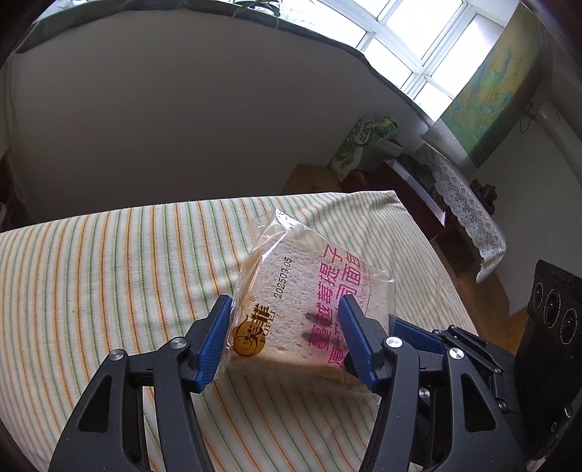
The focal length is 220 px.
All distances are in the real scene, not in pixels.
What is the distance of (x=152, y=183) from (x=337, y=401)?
0.66 m

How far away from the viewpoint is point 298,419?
109 millimetres

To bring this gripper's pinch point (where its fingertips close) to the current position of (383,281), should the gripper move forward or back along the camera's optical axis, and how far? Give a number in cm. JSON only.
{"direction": "forward", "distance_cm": 2.7}

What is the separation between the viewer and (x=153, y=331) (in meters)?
0.11

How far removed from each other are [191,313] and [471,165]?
7.037 ft

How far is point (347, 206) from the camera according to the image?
257 mm

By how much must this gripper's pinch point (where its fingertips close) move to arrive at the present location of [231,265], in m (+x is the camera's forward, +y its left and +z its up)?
(0.023, 0.039, 0.018)

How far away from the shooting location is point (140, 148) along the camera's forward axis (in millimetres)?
438

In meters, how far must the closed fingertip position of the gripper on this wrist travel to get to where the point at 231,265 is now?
0.05

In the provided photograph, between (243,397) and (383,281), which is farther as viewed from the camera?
(383,281)

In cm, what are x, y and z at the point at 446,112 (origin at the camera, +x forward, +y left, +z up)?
(69.6, -72.7, 59.2)

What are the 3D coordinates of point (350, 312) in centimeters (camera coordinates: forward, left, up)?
(10.0, -3.0, -3.4)

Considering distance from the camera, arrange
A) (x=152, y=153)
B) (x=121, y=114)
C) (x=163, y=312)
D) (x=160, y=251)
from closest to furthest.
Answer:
(x=163, y=312) < (x=160, y=251) < (x=121, y=114) < (x=152, y=153)

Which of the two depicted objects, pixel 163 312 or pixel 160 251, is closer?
pixel 163 312

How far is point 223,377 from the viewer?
10.9cm

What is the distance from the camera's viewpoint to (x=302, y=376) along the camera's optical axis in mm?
103

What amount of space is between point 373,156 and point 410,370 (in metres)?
0.79

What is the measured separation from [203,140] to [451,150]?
135.1cm

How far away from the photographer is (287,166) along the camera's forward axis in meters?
0.75

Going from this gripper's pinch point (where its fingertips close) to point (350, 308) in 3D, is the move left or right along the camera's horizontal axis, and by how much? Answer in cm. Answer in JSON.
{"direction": "right", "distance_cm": 3.1}

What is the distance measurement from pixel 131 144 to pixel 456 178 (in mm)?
1268

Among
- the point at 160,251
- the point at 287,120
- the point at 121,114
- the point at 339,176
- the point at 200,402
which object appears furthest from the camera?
the point at 339,176

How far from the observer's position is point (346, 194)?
0.27 m

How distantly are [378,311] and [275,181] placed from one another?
71.5cm

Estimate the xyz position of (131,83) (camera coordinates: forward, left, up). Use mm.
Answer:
(294, 329, 334)

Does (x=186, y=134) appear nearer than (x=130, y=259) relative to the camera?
No

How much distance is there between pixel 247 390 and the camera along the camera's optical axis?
0.362ft
